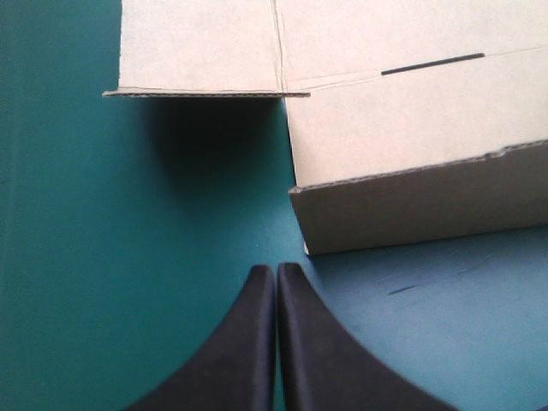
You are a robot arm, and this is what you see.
Q: in the gripper's frame, how should the end effector translate to align with the box near column 419, row 124? Report lengths in mm.
Answer:
right: 83, up: 19
Please estimate how far the box near column 419, row 124 lies ahead of the gripper tips along its pointing axis. Report lengths in mm. Leave out the unit.
Answer:
132
